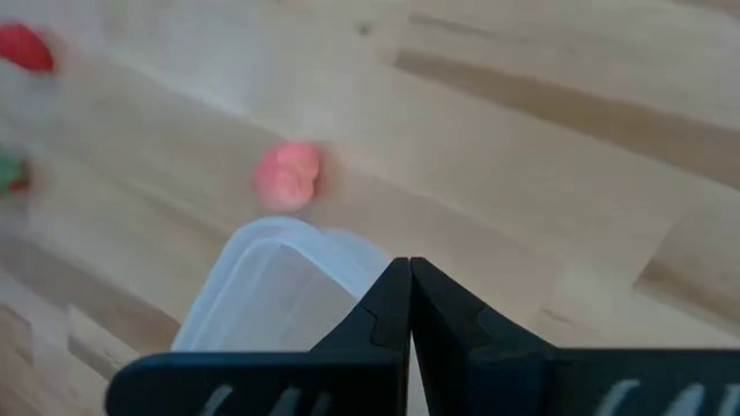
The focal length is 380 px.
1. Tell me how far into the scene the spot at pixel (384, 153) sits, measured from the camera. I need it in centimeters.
15.2 centimeters
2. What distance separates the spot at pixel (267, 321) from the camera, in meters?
0.192 meters
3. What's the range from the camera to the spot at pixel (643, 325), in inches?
5.1 inches
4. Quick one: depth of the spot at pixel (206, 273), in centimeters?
20.4 centimeters
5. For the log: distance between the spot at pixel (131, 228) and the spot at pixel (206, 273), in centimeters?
5.9 centimeters
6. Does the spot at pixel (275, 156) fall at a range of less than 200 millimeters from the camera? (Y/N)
Y
